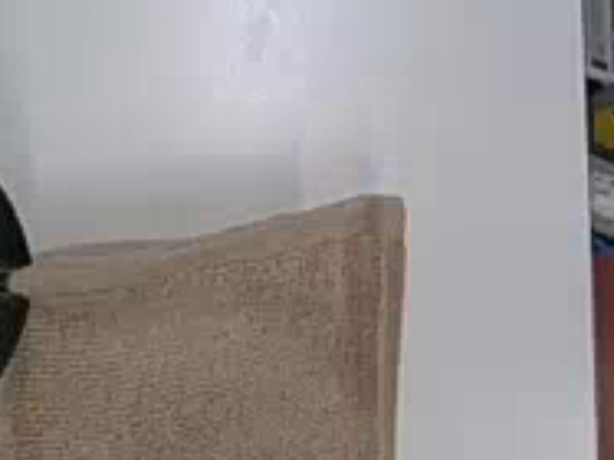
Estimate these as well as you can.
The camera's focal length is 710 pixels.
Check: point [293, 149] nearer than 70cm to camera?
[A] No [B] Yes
[B] Yes
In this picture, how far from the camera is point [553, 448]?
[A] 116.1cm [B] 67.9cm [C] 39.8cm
[C] 39.8cm
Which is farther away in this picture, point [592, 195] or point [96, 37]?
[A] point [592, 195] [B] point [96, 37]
[A] point [592, 195]
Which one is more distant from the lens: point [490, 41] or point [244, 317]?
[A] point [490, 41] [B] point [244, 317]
[A] point [490, 41]
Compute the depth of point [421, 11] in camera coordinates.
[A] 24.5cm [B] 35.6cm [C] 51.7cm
[B] 35.6cm
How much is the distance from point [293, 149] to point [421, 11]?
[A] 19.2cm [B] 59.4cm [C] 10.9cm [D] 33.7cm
[C] 10.9cm
